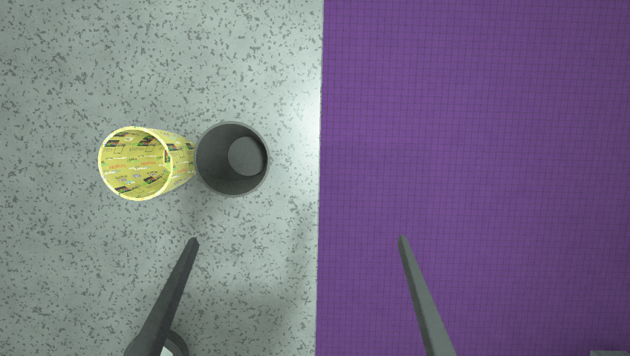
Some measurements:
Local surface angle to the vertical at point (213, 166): 10°
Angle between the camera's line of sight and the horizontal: 83°
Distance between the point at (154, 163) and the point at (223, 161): 0.090 meters
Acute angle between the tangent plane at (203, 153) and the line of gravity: 10°
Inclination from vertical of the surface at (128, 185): 2°
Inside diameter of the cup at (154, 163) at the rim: 0.070 meters
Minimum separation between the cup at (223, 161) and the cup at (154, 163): 0.010 meters
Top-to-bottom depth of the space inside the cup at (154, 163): 0.102 meters
